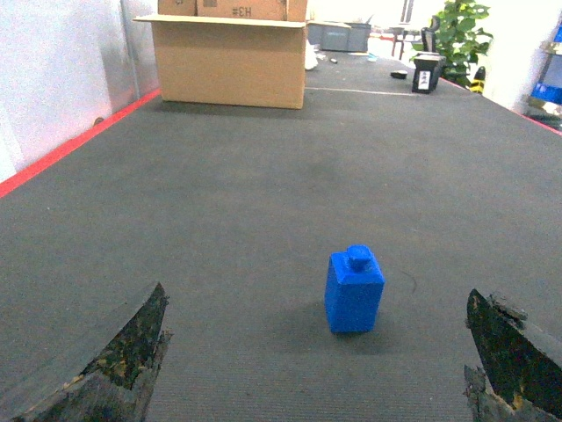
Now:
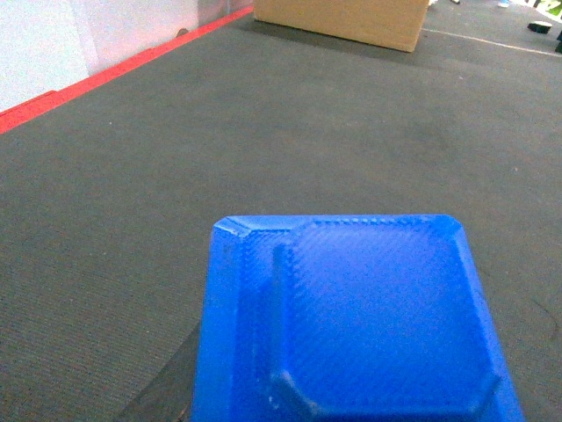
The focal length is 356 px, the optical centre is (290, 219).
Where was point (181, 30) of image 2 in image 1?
[97, 119]
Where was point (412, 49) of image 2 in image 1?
[300, 106]
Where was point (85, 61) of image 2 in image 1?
[11, 159]
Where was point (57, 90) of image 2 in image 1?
out of view
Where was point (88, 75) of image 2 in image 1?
[16, 171]
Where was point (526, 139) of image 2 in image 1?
[393, 161]
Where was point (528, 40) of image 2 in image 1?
[391, 85]
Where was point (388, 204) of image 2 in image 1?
[292, 227]
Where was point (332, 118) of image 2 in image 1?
[241, 171]
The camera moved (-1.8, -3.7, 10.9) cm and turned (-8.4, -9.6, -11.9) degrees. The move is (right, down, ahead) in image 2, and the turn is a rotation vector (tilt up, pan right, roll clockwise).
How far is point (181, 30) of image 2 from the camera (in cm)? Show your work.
In image 1: (97, 119)
Lens distortion: small
Without the rotation = (97, 119) rotated by (8.4, 9.6, 11.9) degrees = (188, 37)
Disparity in x = 188 - 181 = 7 px, too small to triangulate
Depth ~ 84.9 cm
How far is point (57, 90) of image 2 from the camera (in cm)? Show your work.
In image 1: out of view, so can't triangulate
Depth ~ 54.6 cm
